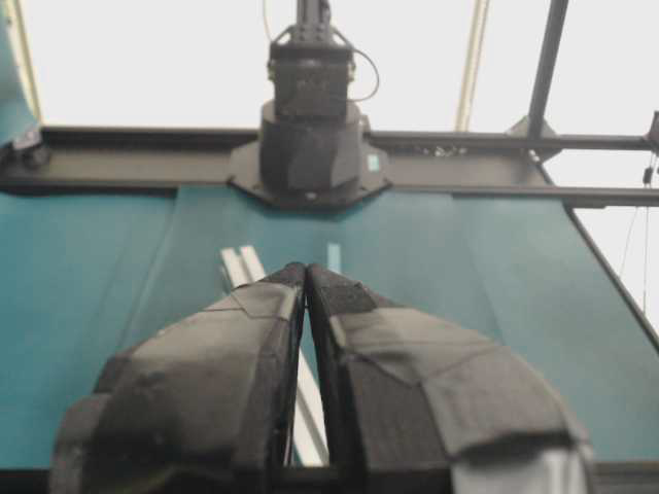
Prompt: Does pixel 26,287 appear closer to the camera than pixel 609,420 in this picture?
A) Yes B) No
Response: B

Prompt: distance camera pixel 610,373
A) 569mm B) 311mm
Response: A

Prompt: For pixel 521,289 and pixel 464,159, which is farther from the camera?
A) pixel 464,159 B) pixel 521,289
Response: A

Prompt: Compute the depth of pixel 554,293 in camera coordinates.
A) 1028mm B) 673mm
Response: B

